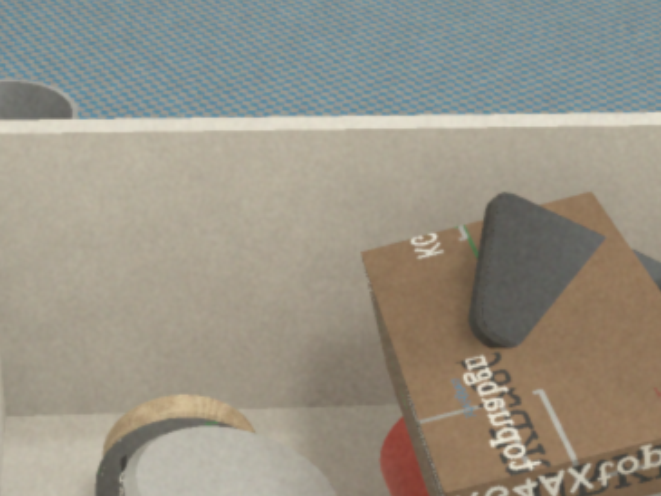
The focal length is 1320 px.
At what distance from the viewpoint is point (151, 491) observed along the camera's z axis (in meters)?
0.465

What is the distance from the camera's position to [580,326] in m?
0.506

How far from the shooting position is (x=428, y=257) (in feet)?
1.861

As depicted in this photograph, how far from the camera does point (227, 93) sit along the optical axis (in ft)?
9.357
